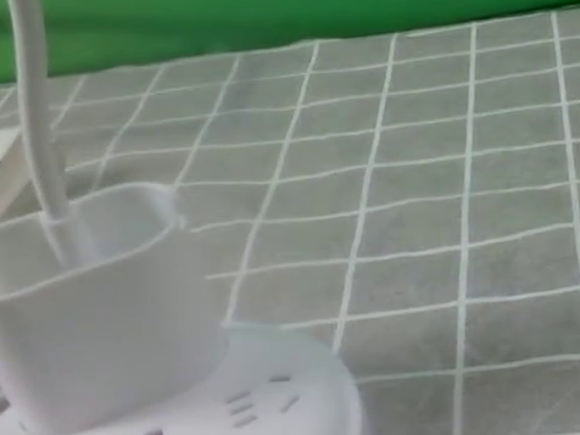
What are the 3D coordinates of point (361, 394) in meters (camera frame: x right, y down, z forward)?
(0.025, 0.063, 0.398)

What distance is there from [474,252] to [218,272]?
0.365ft

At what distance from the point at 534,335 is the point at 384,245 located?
96 mm

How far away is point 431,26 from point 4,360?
1.274 feet

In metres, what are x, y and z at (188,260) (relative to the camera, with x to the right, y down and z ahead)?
(-0.032, 0.013, 0.364)

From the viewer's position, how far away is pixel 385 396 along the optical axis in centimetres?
39.3

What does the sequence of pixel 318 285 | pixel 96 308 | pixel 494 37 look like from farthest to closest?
pixel 494 37 > pixel 318 285 > pixel 96 308

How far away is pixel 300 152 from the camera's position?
1.857ft

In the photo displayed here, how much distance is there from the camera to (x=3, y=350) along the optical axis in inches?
14.00

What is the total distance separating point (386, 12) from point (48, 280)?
35.7 centimetres

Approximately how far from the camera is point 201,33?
70.3 cm

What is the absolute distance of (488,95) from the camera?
57.4 centimetres

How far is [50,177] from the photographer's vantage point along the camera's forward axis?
36.2 cm

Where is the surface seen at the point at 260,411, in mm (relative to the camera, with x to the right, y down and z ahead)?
(-9, 61, 357)

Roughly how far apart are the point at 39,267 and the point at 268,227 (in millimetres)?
152

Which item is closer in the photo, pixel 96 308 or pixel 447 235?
pixel 96 308

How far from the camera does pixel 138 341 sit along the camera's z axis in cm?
36.3

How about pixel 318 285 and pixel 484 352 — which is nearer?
pixel 484 352

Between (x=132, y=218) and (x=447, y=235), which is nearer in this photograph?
(x=132, y=218)

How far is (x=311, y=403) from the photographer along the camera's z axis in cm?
35.4

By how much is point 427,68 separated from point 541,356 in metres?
0.265

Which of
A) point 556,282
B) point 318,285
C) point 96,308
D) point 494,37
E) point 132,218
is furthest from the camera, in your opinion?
point 494,37

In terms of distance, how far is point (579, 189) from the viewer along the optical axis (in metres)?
0.475
